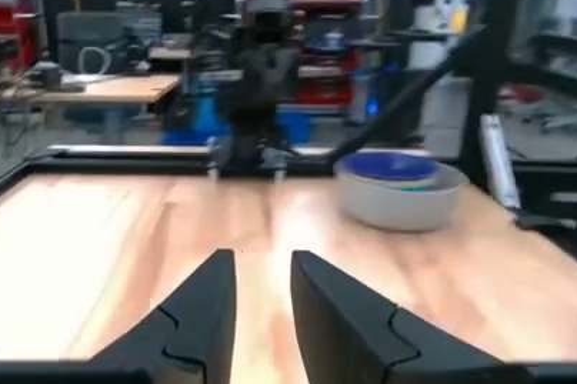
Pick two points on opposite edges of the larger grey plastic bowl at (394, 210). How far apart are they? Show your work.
Physical size ≈ 14.5 cm
Edges: (339, 198), (457, 198)
Size in pixels = 457 − 339 = 118 px
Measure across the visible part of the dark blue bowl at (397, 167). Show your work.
Physical size ≈ 12.3 cm
Edges: (343, 167), (437, 167)
Size in pixels = 437 − 343 = 94 px
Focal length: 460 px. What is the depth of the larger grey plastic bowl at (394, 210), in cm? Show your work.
Depth = focal length × physical size / size in pixels = 460 × 14.5 / 118 = 56.5 cm
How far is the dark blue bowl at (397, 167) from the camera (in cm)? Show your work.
Depth = focal length × physical size / size in pixels = 460 × 12.3 / 94 = 60.2 cm
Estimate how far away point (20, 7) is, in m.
4.812
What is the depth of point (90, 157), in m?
0.849
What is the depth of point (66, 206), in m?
0.678
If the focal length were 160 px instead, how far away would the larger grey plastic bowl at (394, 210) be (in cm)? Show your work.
Depth = focal length × physical size / size in pixels = 160 × 14.5 / 118 = 19.7 cm
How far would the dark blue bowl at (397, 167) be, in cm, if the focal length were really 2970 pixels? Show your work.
Depth = focal length × physical size / size in pixels = 2970 × 12.3 / 94 = 388.6 cm
